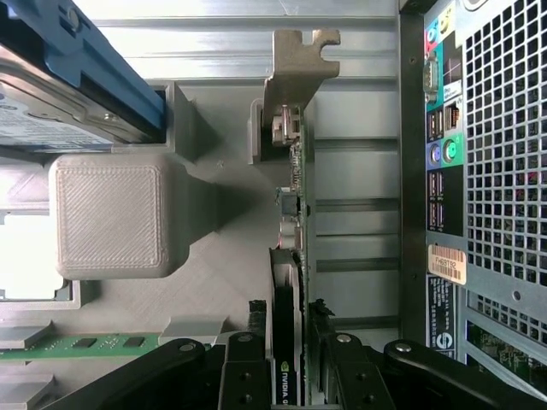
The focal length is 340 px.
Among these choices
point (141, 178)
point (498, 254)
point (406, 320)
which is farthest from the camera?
point (406, 320)

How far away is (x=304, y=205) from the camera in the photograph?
0.14m

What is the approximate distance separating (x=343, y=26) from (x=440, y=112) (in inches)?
3.45

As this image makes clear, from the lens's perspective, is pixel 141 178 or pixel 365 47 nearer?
pixel 141 178

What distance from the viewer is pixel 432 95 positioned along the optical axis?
194 millimetres

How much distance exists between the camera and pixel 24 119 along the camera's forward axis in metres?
0.13

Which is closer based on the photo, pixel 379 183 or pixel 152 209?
pixel 152 209

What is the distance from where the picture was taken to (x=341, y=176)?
0.730ft

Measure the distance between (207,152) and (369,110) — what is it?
0.361 feet

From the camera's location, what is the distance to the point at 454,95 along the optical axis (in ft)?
0.57

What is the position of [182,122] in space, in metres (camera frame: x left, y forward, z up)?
(0.050, 0.188, 0.048)

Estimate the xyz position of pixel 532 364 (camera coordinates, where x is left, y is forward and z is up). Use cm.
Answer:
(-11.9, 15.3, -7.1)

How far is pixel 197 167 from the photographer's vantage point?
21.5 centimetres

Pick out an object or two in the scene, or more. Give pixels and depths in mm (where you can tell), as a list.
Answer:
- table (214, 43): 218 mm
- gpu (295, 171)
- hard drive (60, 112): 119 mm

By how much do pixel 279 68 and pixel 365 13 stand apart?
0.544 feet

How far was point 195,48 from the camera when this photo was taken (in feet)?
0.72

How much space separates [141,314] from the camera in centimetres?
21.5

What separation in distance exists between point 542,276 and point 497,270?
0.082 feet
